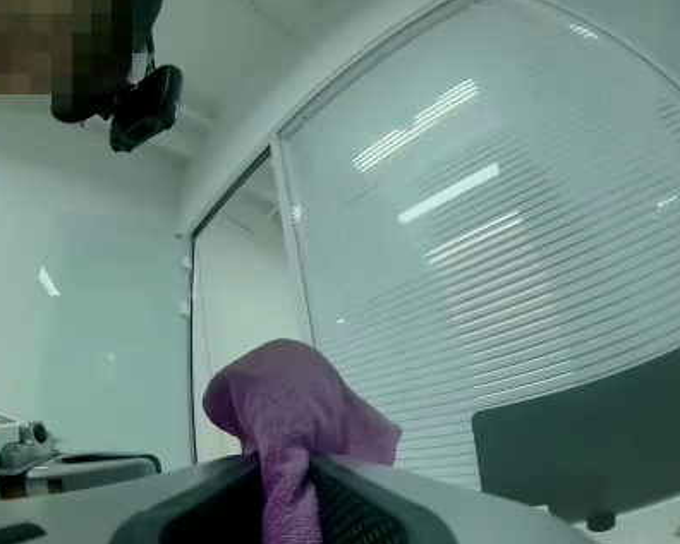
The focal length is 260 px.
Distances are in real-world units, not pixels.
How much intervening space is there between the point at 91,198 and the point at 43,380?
1.293 meters

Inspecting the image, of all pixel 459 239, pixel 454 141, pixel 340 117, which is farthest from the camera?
pixel 340 117

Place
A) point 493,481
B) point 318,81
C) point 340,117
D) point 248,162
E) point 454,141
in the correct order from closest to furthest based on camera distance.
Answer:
point 493,481, point 454,141, point 340,117, point 318,81, point 248,162

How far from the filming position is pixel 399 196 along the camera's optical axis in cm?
75.8

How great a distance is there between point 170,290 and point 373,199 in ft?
4.233

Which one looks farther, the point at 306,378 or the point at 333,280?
the point at 333,280

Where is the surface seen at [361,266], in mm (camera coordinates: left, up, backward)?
(-62, 15, -759)

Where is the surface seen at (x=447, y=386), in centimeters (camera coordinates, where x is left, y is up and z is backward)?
(-24.1, -23.8, -52.3)

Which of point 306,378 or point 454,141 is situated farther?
point 454,141

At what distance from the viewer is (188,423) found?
1.077 metres

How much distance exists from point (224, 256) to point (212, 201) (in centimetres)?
43.5

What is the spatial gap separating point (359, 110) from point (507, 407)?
105.8 cm

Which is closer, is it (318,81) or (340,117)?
(340,117)

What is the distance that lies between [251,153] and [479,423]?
4.949 feet

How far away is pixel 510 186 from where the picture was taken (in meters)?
0.578

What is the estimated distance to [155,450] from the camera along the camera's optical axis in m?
0.881

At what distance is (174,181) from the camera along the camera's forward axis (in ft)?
6.313

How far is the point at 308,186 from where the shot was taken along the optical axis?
102.2 cm

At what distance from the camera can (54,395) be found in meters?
0.664

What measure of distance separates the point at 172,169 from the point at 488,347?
8.392 ft

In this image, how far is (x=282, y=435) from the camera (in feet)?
0.289

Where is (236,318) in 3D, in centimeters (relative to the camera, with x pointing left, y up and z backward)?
(69.1, -30.0, -162.1)

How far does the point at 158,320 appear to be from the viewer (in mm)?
1233
